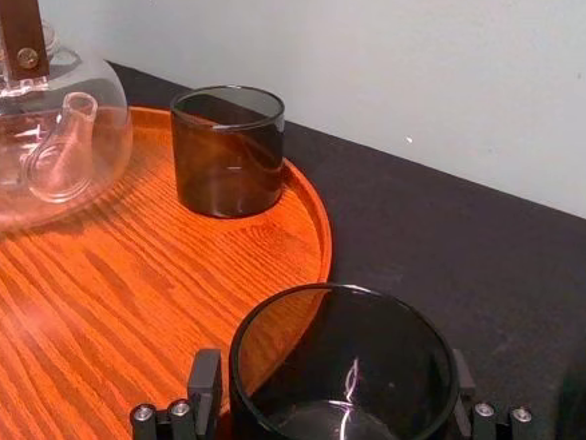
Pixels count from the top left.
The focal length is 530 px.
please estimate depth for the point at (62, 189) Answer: Roughly 0.278 metres.
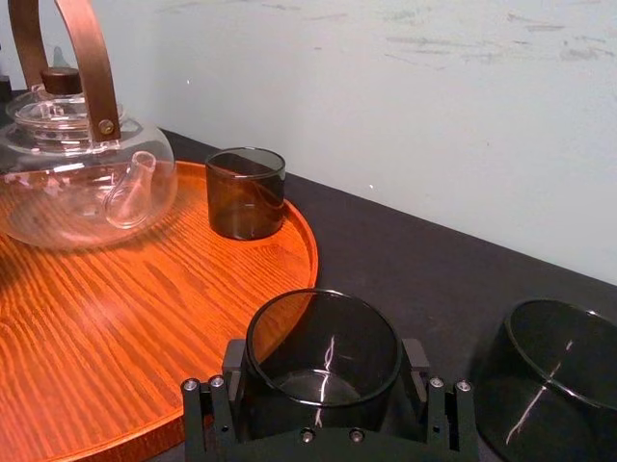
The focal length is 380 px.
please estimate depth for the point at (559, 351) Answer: Roughly 0.203 metres.
